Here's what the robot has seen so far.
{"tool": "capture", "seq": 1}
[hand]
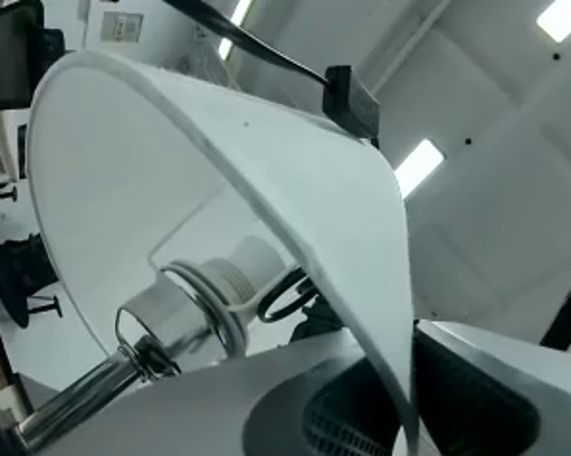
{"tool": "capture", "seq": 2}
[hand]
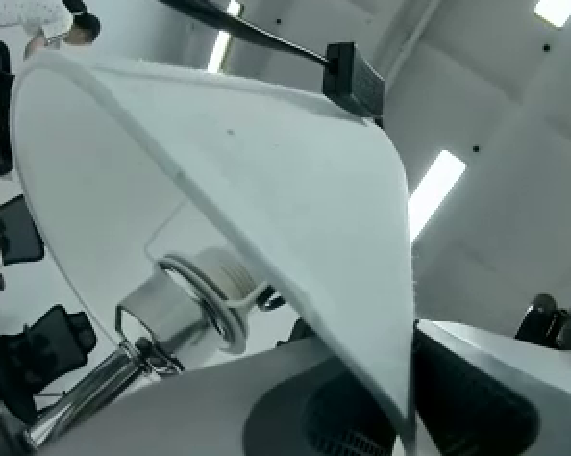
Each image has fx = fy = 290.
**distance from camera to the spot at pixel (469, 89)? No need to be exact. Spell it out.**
Six feet.

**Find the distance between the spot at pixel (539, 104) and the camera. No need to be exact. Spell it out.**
Five feet.

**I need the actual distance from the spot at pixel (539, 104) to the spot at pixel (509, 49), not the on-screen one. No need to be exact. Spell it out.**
Two feet.

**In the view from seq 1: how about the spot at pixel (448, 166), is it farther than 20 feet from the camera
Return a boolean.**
False

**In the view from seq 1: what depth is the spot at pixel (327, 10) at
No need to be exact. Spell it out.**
Nine feet.

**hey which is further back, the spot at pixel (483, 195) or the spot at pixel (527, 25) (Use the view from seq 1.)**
The spot at pixel (483, 195).

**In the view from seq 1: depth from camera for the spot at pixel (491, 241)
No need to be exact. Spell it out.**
Eight feet.

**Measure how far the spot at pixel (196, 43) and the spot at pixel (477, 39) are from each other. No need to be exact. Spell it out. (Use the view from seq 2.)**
Twelve feet.

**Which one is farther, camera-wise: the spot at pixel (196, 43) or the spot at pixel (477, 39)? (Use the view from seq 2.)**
The spot at pixel (196, 43).

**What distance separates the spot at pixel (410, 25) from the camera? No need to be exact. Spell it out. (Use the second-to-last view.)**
Seven feet.

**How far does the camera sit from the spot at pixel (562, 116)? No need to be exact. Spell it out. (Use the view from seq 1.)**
Five feet.

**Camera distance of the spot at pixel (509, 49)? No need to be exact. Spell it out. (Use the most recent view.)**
Five feet.

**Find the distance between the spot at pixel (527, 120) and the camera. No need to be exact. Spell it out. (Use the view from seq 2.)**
Six feet.

